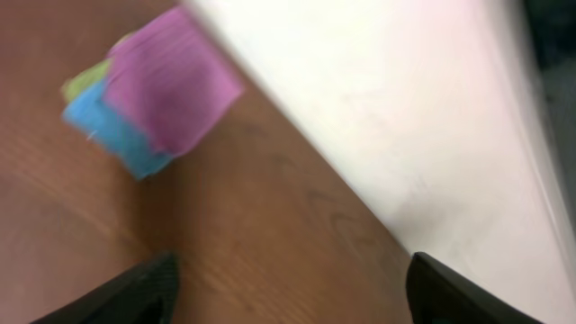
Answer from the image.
1. Is the cloth seen at column 175, row 86 on the left or right of the gripper as seen in the photo?
(A) left (B) right
A
2. what is distance of the cloth seen at column 175, row 86 to the camera
(A) 0.228 m (B) 0.153 m (C) 0.338 m
C
